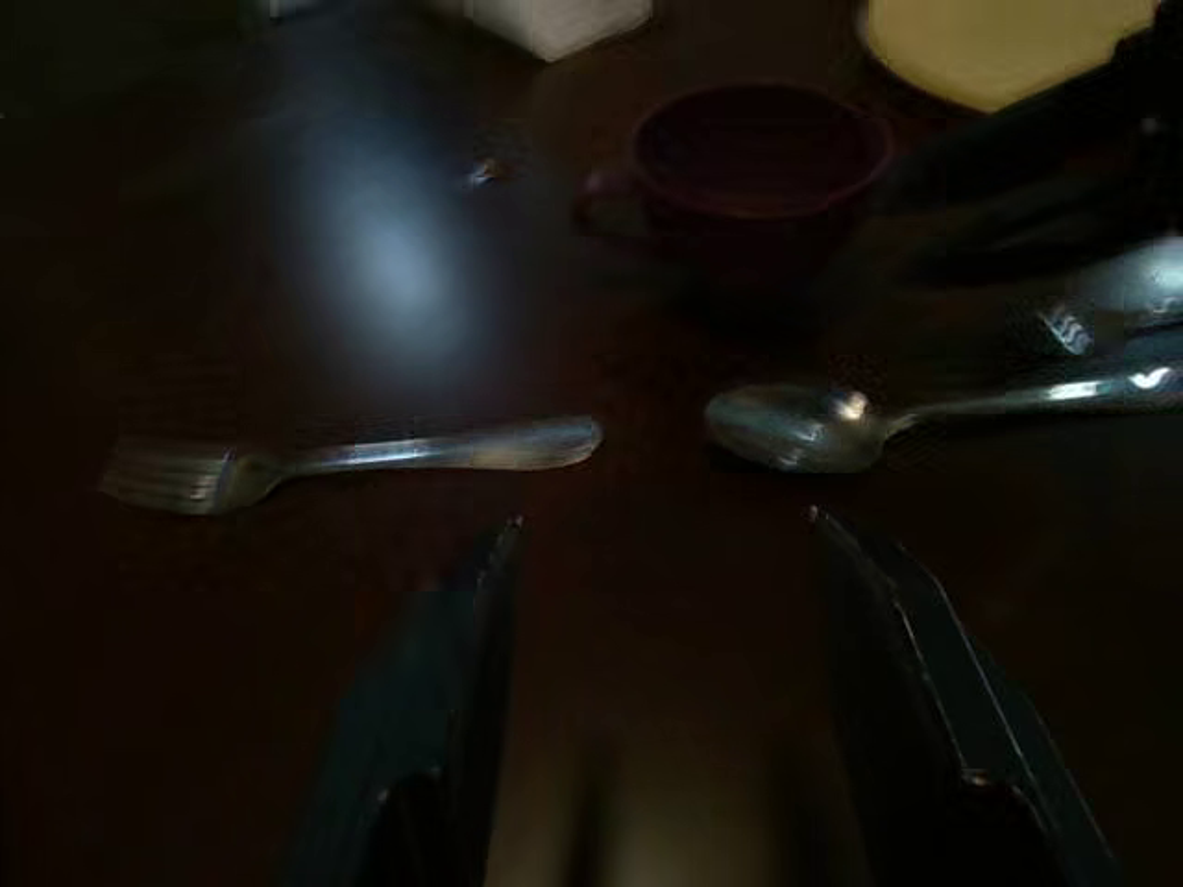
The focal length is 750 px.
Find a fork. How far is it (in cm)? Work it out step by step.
Location: (170, 475)
Edge pixels: (102, 479), (585, 456)
Apparent size = sqrt((585 - 102)**2 + (479 - 456)**2) = 484 px
Physical size ~ 16.9 cm
Depth = focal length * physical size / apparent size = 750 * 16.9 / 484 = 26.2 cm
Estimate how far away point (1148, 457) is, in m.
0.231
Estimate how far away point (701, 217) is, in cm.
25.2
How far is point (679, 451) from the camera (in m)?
0.250
